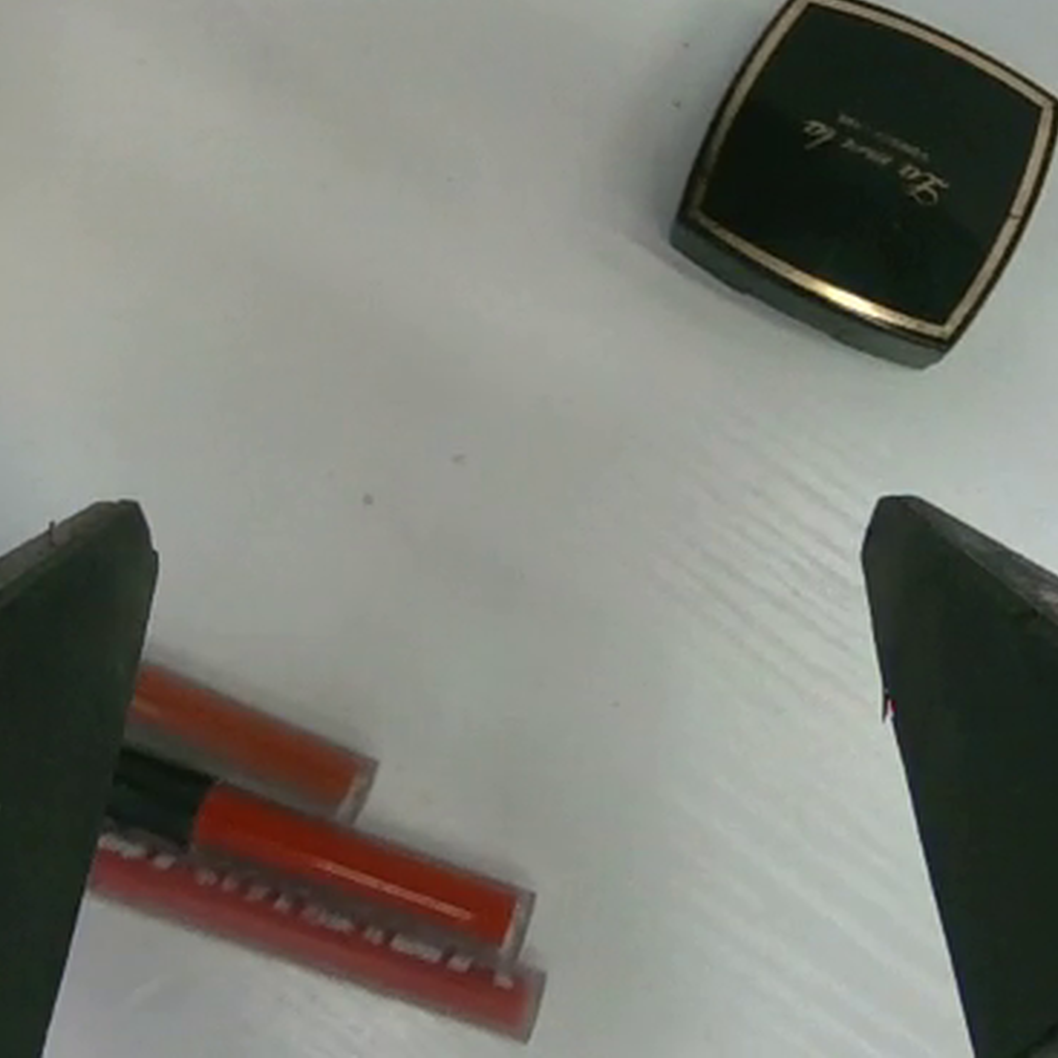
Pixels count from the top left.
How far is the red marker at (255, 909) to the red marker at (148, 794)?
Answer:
3cm
